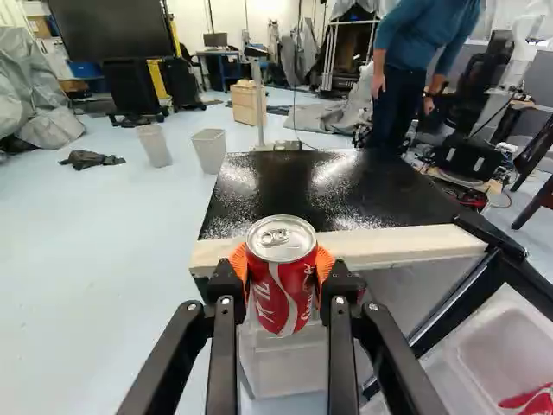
How much more depth does the point at (x=355, y=200) have than the red can at pixel (x=282, y=281)?
A: 0.232m B: 0.472m C: 0.114m
-> A
From the camera, how far is the point at (x=293, y=379)?
A: 3.291m B: 0.379m C: 1.601m D: 0.779m
-> D
I'd like the distance from the camera to the point at (x=168, y=352).
A: 0.189m B: 0.096m
-> B
